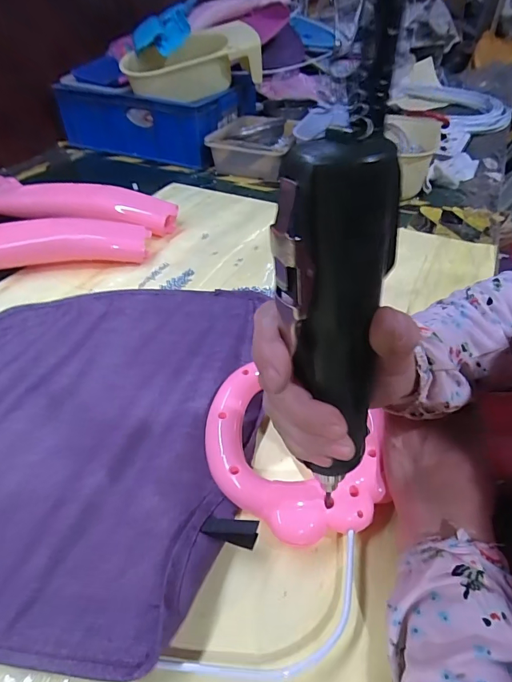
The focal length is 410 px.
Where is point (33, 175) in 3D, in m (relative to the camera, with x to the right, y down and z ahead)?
(-0.498, -0.370, 0.914)

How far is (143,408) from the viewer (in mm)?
391

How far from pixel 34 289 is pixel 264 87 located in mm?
870

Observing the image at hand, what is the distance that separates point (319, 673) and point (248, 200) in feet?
2.354

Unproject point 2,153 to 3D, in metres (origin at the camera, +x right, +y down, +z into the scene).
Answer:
(-0.694, -0.514, 1.119)

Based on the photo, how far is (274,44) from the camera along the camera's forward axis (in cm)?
112.8

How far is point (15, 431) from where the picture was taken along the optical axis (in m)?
0.373

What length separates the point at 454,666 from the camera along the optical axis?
8.01 inches

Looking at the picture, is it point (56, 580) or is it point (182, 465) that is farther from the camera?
point (182, 465)

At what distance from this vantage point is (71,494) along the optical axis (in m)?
0.324

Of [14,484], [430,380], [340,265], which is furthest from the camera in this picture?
[14,484]

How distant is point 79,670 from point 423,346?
0.292m

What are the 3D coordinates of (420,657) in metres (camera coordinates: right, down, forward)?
(0.088, 0.168, 0.217)

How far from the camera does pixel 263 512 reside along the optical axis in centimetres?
30.3

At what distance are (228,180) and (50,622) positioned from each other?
812 millimetres

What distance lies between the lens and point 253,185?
2.809ft

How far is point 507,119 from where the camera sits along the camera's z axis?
1115mm

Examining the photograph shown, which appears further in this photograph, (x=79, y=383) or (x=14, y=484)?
(x=79, y=383)

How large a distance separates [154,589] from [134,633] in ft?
0.085

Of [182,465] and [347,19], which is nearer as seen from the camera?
[182,465]

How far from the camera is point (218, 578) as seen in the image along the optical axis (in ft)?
0.933

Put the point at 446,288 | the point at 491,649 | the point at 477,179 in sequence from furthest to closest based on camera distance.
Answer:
the point at 477,179 > the point at 446,288 > the point at 491,649

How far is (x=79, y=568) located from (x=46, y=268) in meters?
0.438
